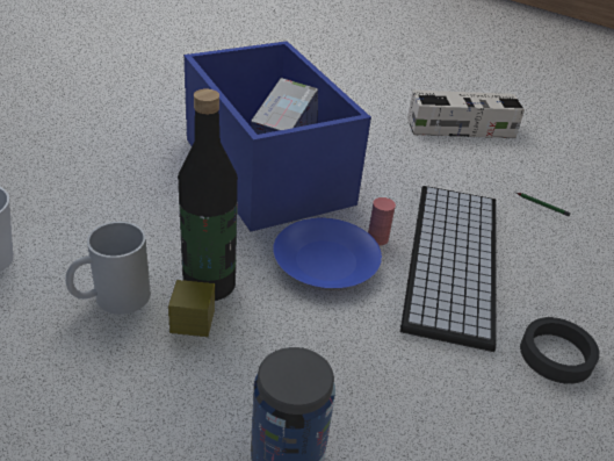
- What's the depth of the mug at 115,273 in this frame?
A. 152cm
B. 30cm
C. 51cm
D. 88cm
- D. 88cm
- what depth is the jar at 291,415 at
A. 111cm
B. 67cm
- B. 67cm
- How far does the point at 273,157 lie from the point of view of this shot?
A. 102cm
B. 149cm
- A. 102cm
- is the camera less than 140cm away from the plate at 327,252
A. Yes
B. No
- A. Yes
